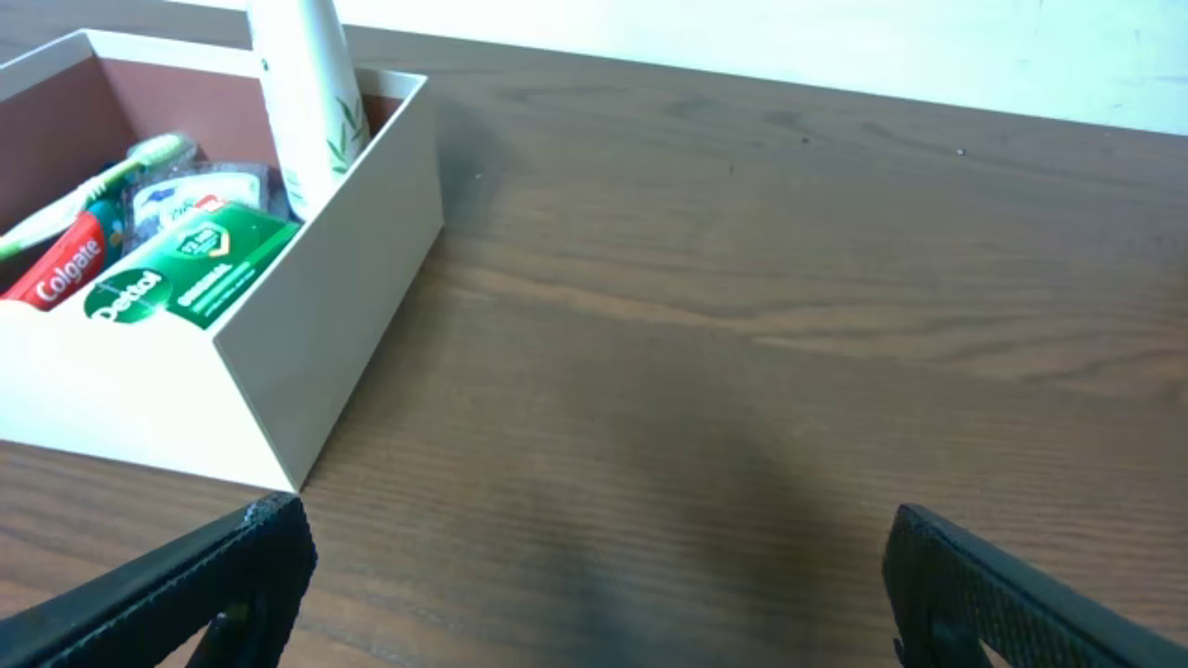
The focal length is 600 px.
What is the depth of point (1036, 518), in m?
0.258
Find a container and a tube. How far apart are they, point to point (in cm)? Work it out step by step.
Container: at (342, 353), depth: about 26.1 cm
Tube: at (303, 93), depth: about 26.5 cm
Difference across the image: about 11.7 cm
Depth difference = 26.5 - 26.1 = 0.4 cm
Straight-line distance = sqrt(difference across the image^2 + depth difference^2) = sqrt(11.7^2 + 0.4^2) = 11.7 cm
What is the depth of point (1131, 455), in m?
0.285
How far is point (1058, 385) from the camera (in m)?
0.313
